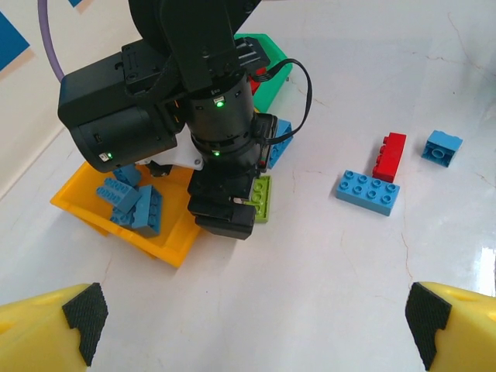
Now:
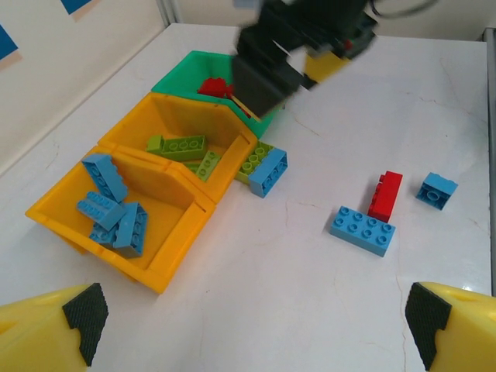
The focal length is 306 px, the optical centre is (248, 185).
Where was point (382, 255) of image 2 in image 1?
[387, 214]
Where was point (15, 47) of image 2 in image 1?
[27, 45]
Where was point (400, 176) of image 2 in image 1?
[404, 136]
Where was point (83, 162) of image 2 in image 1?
hidden
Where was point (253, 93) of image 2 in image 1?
moved
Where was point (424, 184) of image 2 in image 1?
[428, 142]
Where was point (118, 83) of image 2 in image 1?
hidden
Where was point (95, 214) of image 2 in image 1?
[113, 198]
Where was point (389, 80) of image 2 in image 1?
[393, 41]
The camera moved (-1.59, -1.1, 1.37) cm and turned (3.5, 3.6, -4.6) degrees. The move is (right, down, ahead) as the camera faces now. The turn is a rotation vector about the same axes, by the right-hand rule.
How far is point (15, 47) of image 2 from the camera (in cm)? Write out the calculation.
Match in image 1: (27, 45)
Lens distortion: small
Without the rotation = (27, 45) rotated by (-3.5, -3.6, 4.6) degrees = (15, 43)
Parallax in y = 43 − 47 = -4 px, too small to triangulate
Depth by eye ≈ 51.6 cm
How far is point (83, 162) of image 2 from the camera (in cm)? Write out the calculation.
Match in image 1: hidden, so can't triangulate
Depth by eye ≈ 37.7 cm
